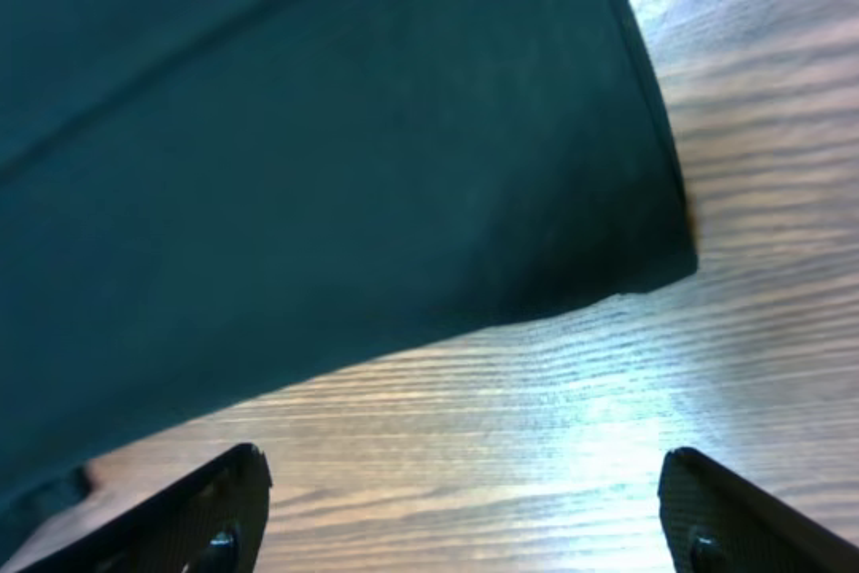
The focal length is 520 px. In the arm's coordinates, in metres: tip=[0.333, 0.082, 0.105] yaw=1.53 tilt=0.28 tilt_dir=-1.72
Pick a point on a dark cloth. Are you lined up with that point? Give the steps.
Dark cloth: pixel (288, 188)
Going straight down, the gripper lands at: (546, 265)
Error right in the image ~ -0.108 m
Error up in the image ~ 0.023 m
Image right, in the arm's axes = (cos(yaw), sin(yaw)) = (cos(1.53), sin(1.53)) = (0.041, 0.999)
Image up, in the arm's axes = (-sin(yaw), cos(yaw)) = (-0.999, 0.041)
Move = error right * image right + error up * image up = -0.108 * (0.041, 0.999) + 0.023 * (-0.999, 0.041) = (-0.027, -0.107) m
Target = tip + move = (0.333, 0.082) + (-0.027, -0.107) = (0.306, -0.025) m
Distance to move = sqrt((-0.027)**2 + (-0.107)**2) = 0.110 m
Lined up (within 0.02 m)? 0.110 >= 0.02, so no
